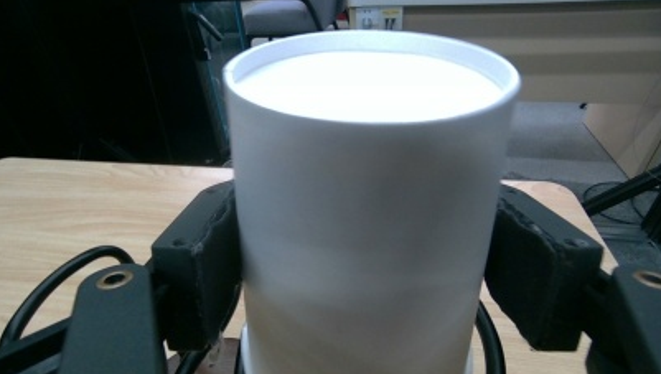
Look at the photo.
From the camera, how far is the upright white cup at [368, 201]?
Approximately 6 cm

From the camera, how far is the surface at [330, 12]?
Approximately 312 cm

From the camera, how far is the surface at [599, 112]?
Approximately 172 cm

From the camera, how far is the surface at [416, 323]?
Approximately 7 cm

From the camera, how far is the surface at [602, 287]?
Approximately 7 cm

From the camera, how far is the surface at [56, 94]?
Approximately 122 cm

